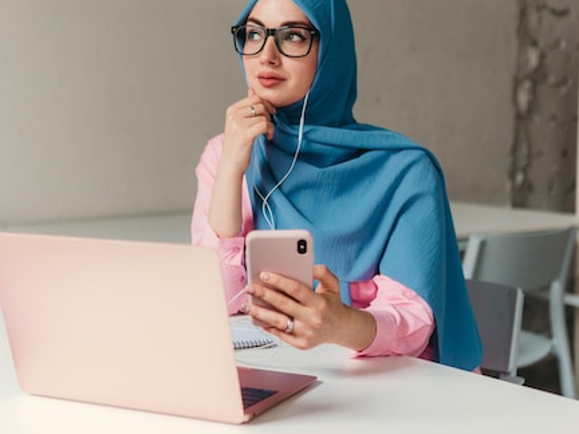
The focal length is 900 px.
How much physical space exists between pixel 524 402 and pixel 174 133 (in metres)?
1.98

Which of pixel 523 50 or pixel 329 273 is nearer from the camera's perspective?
pixel 329 273

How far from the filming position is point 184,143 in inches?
115

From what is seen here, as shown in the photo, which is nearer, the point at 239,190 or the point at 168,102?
the point at 239,190

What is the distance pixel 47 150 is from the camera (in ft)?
8.64

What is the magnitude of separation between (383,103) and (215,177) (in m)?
1.96

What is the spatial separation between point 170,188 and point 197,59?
1.40 ft

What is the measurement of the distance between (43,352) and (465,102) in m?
2.89

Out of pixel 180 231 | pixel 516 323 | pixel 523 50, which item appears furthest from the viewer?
pixel 523 50

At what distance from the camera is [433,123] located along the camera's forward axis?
3584 mm

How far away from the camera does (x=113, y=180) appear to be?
2.78 m

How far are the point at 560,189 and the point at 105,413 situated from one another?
3372 millimetres

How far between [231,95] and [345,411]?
2095 mm

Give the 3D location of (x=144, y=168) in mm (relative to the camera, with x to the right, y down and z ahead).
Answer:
(-461, -155, 2842)

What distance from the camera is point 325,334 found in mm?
1118

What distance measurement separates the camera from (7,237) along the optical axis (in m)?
0.99

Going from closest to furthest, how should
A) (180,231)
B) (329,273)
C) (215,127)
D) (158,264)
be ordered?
(158,264) → (329,273) → (180,231) → (215,127)

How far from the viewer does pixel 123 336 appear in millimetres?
988

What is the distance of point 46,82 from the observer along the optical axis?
8.55 feet

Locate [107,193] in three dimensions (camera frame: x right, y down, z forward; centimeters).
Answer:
(-56, -7, 277)

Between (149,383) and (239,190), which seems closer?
(149,383)

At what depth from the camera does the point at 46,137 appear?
263 centimetres

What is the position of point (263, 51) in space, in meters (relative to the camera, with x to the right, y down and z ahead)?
(-0.04, -0.27, 1.46)
